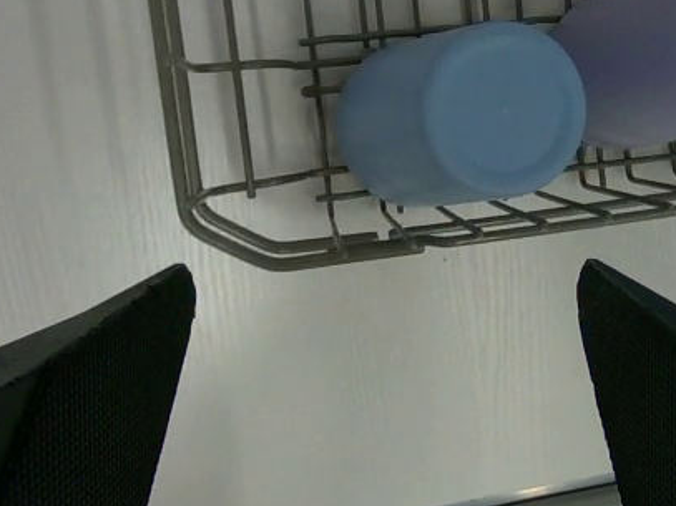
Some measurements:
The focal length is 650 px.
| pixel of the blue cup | [460, 113] |
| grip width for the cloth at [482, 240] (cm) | No cloth visible. |
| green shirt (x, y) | Can't see any green shirt. |
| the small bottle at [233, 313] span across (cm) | Small bottle not found. |
